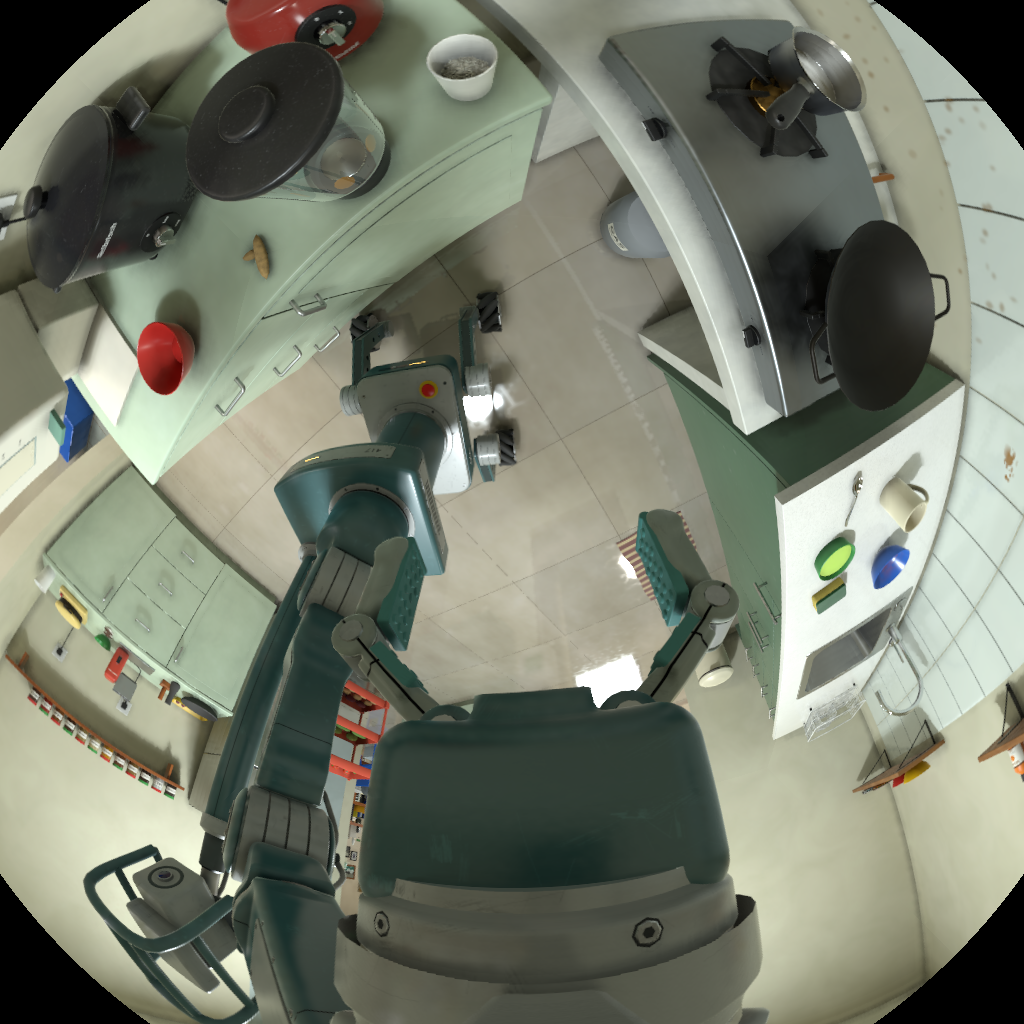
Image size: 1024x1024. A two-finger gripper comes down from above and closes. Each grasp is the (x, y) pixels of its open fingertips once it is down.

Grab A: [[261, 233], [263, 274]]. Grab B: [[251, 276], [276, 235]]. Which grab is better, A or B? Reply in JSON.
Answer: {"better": "B", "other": "finger_hits_object"}

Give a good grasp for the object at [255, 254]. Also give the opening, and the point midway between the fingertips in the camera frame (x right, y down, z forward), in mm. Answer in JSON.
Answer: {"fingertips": [[253, 273], [272, 234]], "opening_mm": 60, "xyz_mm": [-332, -343, 342]}

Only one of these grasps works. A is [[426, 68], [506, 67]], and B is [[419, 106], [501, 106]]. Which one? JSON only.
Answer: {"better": "A", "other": "misses"}

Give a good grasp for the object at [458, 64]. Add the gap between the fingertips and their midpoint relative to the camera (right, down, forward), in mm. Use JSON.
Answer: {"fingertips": [[429, 89], [506, 75]], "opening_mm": 90, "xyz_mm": [-50, -494, 226]}

